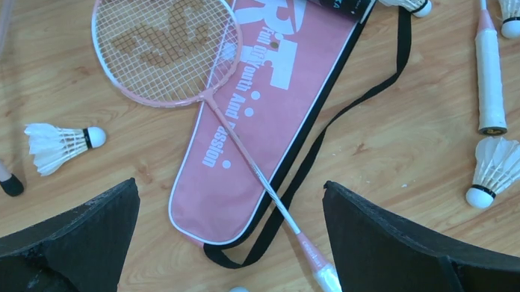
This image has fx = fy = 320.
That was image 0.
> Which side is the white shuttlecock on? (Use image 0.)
Right
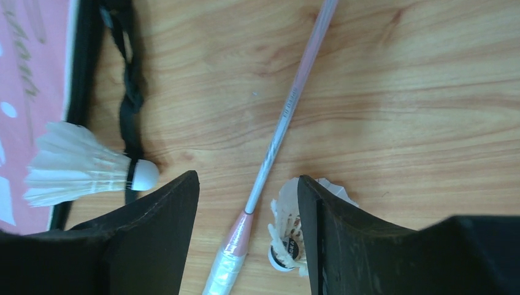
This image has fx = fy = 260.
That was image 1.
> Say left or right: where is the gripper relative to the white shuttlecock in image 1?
Right
